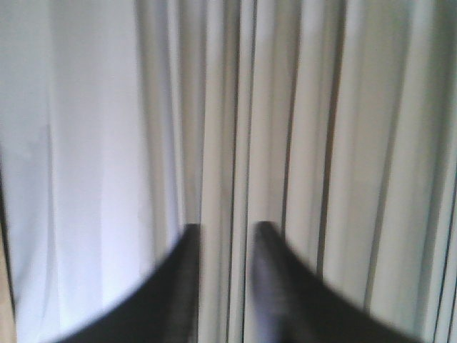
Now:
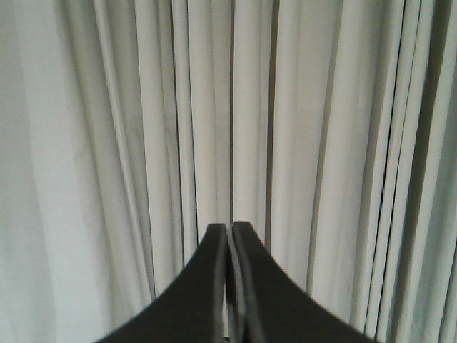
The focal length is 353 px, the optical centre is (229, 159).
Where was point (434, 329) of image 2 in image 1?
out of view
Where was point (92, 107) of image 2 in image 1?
[158, 166]
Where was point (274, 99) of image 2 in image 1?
[329, 172]
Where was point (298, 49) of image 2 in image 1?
[356, 128]
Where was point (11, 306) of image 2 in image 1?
out of view
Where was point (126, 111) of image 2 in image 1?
[187, 171]
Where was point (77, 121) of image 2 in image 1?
[144, 178]
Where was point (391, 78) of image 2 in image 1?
[453, 163]
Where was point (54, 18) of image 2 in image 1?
[137, 89]
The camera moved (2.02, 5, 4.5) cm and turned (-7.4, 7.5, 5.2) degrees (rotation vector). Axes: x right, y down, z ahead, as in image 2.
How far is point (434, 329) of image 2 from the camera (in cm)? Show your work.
Match in image 1: out of view, so can't triangulate
Depth ≈ 114.3 cm
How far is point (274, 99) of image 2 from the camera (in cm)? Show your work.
Match in image 1: (329, 172)
Lens distortion: small
With the camera's turn undone = (329, 172) rotated by (7.4, -7.5, -5.2) degrees = (280, 120)
Disparity in y = 120 - 99 = 21 px
Pixels from centre = 120 - 159 = -39 px
Depth = (focal length * move down - pixels from centre * move ahead) / disparity = (353 * 5 - (-39) * 4.5) / 21 = (1765 - (-175.5)) / 21 = 1940.5 / 21 = 92.4 cm
